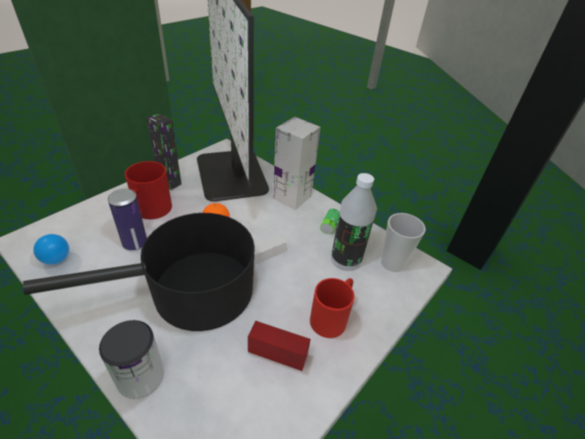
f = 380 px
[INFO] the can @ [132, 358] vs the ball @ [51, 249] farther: the ball
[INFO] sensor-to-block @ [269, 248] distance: 81 cm
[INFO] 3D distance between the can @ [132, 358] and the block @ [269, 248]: 36 cm
